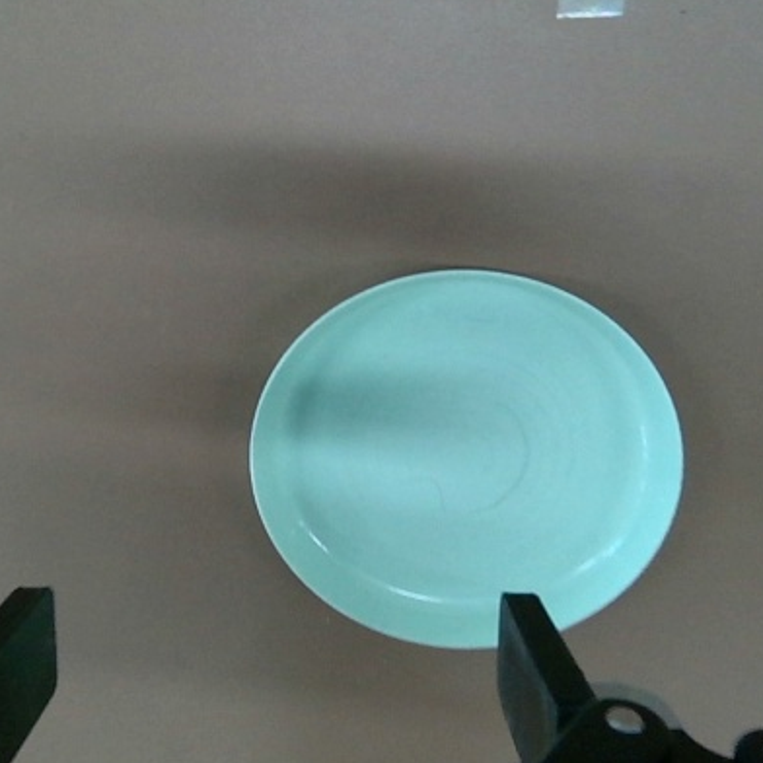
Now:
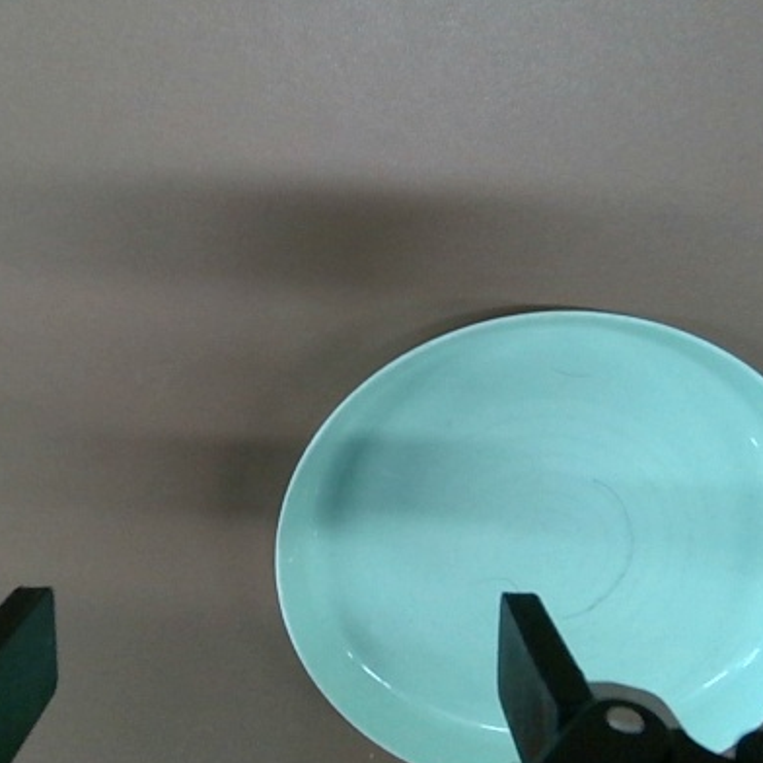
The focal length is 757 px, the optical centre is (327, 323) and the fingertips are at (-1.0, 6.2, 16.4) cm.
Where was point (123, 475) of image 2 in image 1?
[131, 390]
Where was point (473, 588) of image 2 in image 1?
[407, 486]
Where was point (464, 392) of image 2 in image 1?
[396, 331]
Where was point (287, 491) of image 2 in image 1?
[257, 405]
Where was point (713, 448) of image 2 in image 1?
[588, 380]
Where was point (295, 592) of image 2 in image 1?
[266, 486]
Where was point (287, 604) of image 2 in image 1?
[259, 496]
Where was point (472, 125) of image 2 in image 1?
[403, 124]
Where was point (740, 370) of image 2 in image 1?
[603, 320]
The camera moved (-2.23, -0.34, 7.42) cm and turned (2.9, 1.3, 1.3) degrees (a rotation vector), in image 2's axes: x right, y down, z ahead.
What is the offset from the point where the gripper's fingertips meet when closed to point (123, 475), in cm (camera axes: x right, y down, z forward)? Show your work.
Same point in image 1: (131, 390)
Lens distortion: small
With the camera's turn undone = (131, 390) rotated by (-2.9, -1.3, -1.3) degrees = (113, 434)
Shift in y = 434 - 475 = -41 px
Pixels from centre = 434 - 323 = 111 px
Depth = (focal length * move down - pixels from centre * move ahead) / shift = (757 * (-0.34) - 111 * 7.42) / (-41) = (-257.38 - 823.62) / (-41) = -1081 / (-41) = 26.4 cm
Right of the camera = (x - centre x) * depth / focal length = (123 - 327) * 26.4 / 757 = -7.1 cm
Down from the camera = (y - centre y) * depth / focal length = (475 - 323) * 26.4 / 757 = 5.3 cm
Offset = (right, down, depth) - fingertips = (-7.1, 5.3, 26.4) - (-1.0, 6.2, 16.4) = (-6.1, -0.9, 10.0) cm
Is that point where the fingertips would close? no
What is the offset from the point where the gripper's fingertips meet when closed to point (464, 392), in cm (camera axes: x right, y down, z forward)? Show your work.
Same point in image 1: (396, 331)
Lens distortion: small
With the camera's turn undone = (396, 331) rotated by (-2.9, -1.3, -1.3) degrees = (379, 368)
Shift in x = 379 - 464 = -85 px
Pixels from centre = 379 - 327 = 52 px
Depth = (focal length * move right - pixels from centre * move ahead) / shift = (757 * (-2.23) - 52 * 7.42) / (-85) = (-1688.11 - 385.84) / (-85) = -2073.95 / (-85) = 24.4 cm
Right of the camera = (x - centre x) * depth / focal length = (464 - 327) * 24.4 / 757 = 4.4 cm
Down from the camera = (y - centre y) * depth / focal length = (392 - 323) * 24.4 / 757 = 2.2 cm
Offset = (right, down, depth) - fingertips = (4.4, 2.2, 24.4) - (-1.0, 6.2, 16.4) = (5.4, -4.0, 8.0) cm
Is that point where the fingertips would close? no
